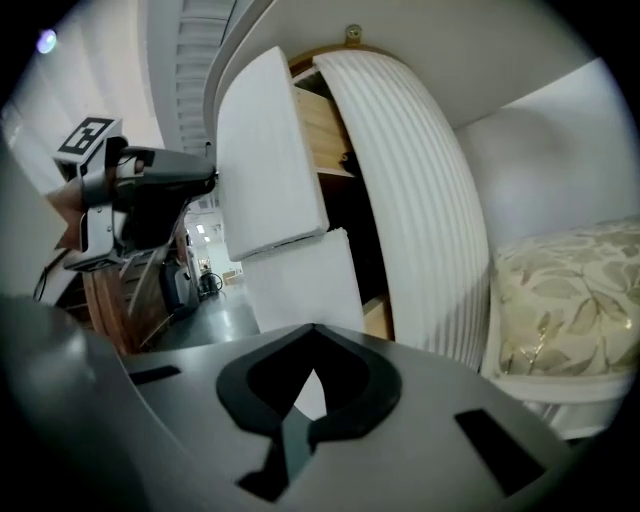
Q: Looking at this photo, what's the depth of the point at (185, 261), in cm?
A: 199.3 cm
Q: Looking at this photo, what's the depth of the point at (387, 236), in cm?
A: 10.8 cm
Q: Looking at this photo, what's the depth of the point at (196, 246), in cm?
A: 334.1 cm
Q: Looking at this photo, what's the depth of the point at (409, 165), in cm?
A: 10.4 cm
Q: Looking at this photo, what's the depth of the point at (442, 242), in cm?
A: 10.7 cm
Q: Looking at this photo, what's the depth of the point at (312, 218), in cm?
A: 8.1 cm
Q: Q: distance between the point at (442, 242) and the point at (185, 261), in cm?
A: 295.2 cm
